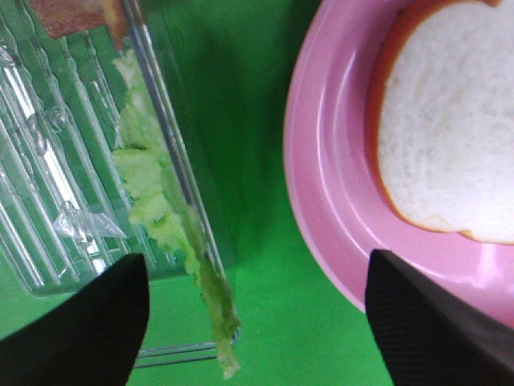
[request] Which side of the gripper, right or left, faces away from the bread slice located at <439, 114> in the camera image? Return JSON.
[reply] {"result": "left"}
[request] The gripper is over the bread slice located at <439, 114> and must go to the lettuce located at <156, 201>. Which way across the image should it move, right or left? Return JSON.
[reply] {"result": "left"}
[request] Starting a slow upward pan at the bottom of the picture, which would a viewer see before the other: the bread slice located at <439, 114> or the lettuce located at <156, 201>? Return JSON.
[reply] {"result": "the lettuce"}
